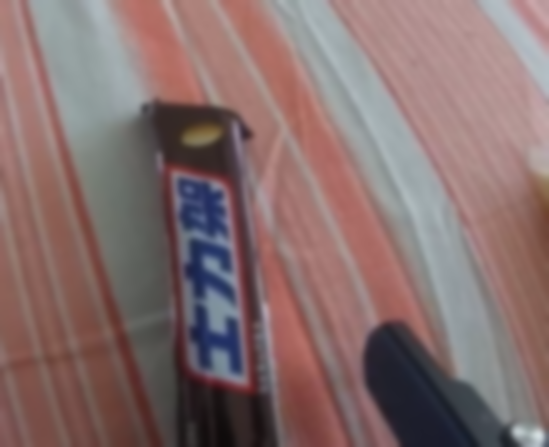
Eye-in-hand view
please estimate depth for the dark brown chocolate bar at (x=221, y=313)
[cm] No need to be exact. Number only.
10
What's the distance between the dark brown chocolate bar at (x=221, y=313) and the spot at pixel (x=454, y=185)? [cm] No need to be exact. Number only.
10
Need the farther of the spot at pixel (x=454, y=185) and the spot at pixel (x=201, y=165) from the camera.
spot at pixel (x=454, y=185)
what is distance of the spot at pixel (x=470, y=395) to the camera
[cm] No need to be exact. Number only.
9
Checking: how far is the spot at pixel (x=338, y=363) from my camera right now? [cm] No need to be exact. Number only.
13
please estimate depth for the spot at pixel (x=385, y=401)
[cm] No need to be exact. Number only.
11
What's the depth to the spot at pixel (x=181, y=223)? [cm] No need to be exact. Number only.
11
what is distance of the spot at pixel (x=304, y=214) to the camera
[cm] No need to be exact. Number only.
14
